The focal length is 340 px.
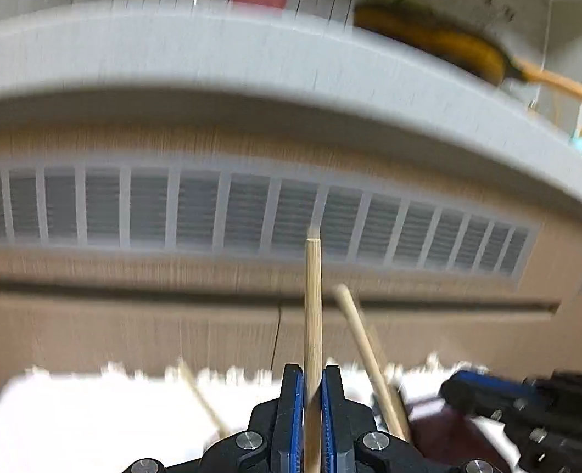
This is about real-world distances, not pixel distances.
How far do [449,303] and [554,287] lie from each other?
204mm

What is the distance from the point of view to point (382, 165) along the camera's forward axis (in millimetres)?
260

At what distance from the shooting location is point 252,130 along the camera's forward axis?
0.756 ft

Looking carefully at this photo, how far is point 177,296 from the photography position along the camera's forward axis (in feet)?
0.91

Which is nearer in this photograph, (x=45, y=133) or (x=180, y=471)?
(x=180, y=471)

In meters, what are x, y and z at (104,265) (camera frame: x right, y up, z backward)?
(-0.151, -0.019, -0.242)

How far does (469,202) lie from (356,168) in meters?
0.12

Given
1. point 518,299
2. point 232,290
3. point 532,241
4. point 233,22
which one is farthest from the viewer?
point 518,299

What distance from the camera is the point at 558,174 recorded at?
0.878ft

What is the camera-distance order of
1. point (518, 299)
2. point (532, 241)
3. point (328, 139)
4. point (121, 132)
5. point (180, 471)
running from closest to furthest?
point (180, 471), point (121, 132), point (328, 139), point (532, 241), point (518, 299)

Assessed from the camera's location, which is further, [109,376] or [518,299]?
[518,299]

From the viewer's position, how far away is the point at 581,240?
351 millimetres

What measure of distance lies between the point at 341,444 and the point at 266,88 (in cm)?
19.6

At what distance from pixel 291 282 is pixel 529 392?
0.660 feet

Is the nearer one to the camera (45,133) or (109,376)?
(45,133)

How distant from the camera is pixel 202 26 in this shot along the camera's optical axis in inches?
6.83

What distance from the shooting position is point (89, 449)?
20.7 cm

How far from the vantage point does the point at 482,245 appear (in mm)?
313

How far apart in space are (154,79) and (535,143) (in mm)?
317

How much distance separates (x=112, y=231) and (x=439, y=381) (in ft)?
1.27

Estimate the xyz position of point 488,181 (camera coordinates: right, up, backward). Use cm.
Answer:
(18.9, 5.9, -28.5)

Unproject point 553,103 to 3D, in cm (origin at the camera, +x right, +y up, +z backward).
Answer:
(81.3, 46.3, -77.6)

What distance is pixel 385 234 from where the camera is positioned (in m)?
0.28
